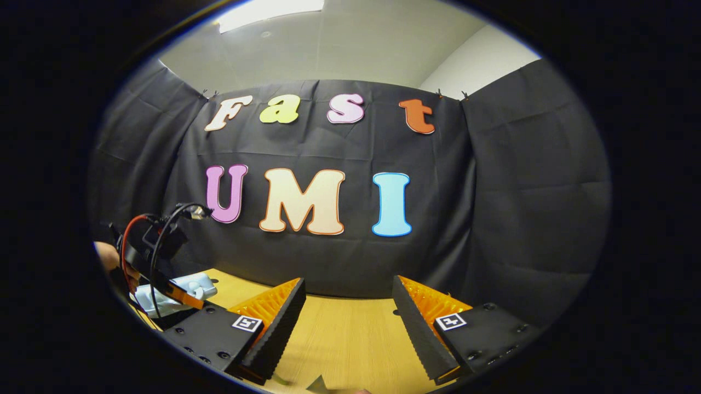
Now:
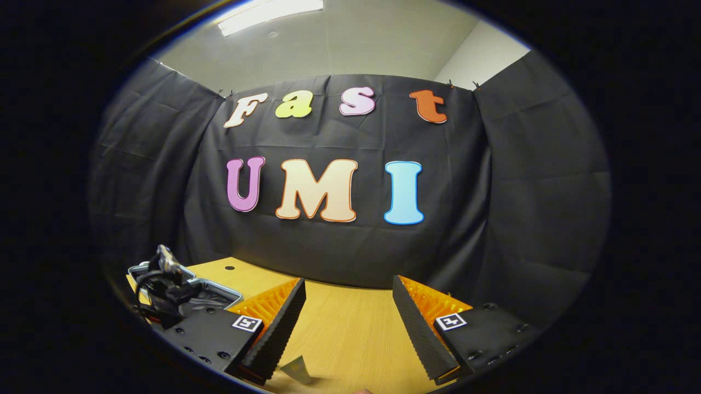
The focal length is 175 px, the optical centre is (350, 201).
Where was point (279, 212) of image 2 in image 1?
[263, 225]
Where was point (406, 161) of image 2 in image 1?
[394, 173]
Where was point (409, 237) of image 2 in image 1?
[398, 249]
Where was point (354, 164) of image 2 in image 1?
[341, 175]
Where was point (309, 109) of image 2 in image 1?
[295, 115]
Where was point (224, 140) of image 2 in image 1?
[205, 144]
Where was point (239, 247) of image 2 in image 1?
[221, 259]
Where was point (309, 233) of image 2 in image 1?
[295, 246]
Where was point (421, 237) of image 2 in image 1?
[409, 248]
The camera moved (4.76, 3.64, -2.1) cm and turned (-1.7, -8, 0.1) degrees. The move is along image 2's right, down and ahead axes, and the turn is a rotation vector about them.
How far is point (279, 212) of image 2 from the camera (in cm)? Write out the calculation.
Match in image 1: (263, 225)
Lens distortion: too large to triangulate
Depth by eye ≈ 75.2 cm
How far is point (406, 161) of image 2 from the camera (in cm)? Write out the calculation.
Match in image 1: (394, 173)
Lens distortion: too large to triangulate
Depth by eye ≈ 74.6 cm
